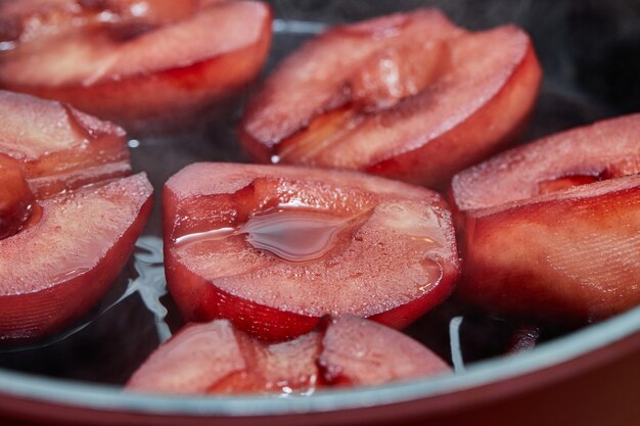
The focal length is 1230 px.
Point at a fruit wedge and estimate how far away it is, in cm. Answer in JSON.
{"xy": [283, 362], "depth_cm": 24.0}
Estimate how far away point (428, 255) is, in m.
0.267
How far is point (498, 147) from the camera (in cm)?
31.7
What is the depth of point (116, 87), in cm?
31.7
